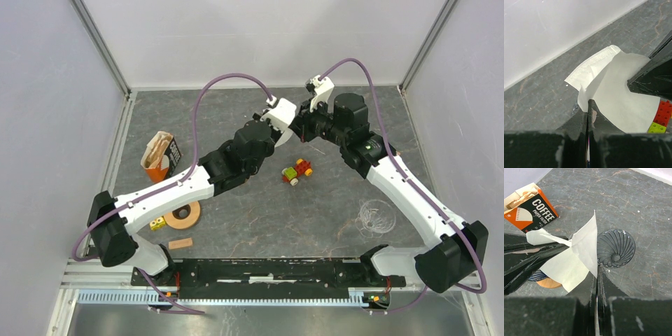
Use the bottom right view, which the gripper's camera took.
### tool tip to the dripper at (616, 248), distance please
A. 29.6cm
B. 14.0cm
A.

